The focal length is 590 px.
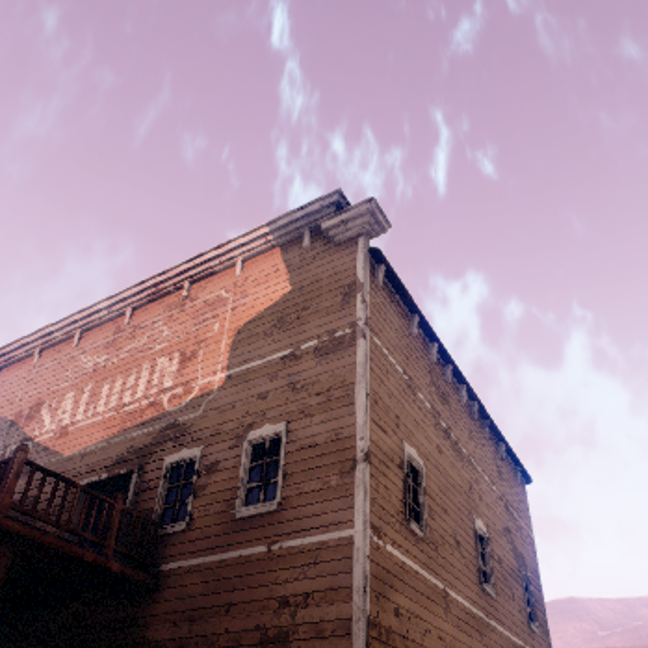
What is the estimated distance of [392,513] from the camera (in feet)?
31.4

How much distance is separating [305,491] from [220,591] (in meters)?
2.11

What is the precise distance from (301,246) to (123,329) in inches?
218

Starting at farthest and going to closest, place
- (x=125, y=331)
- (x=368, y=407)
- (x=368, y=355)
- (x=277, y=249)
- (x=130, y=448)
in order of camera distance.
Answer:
(x=125, y=331) > (x=277, y=249) > (x=130, y=448) > (x=368, y=355) > (x=368, y=407)

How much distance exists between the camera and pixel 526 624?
14.8 meters

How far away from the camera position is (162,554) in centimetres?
1035

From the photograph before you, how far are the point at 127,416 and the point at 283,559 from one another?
613 cm

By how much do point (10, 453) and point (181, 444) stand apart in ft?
20.5

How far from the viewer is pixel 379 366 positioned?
1118 centimetres

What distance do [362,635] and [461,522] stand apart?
571 centimetres

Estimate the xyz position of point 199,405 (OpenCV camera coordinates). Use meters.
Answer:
(-2.58, 1.76, 12.33)

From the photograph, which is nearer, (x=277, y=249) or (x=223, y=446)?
(x=223, y=446)

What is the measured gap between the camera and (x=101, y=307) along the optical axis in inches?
654

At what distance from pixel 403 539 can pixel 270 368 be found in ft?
13.9

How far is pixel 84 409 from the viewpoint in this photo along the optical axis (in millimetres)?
14620

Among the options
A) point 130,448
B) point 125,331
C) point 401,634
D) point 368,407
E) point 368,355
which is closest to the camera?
point 401,634

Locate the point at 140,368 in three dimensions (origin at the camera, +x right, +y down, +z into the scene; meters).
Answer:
(-4.40, 1.15, 14.37)

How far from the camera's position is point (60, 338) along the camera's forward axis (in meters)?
17.3

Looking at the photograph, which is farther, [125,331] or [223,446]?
[125,331]

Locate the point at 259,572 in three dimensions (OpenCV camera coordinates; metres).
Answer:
(-1.03, 3.97, 9.02)

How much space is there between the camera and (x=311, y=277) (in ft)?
42.4

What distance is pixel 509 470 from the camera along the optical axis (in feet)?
60.6
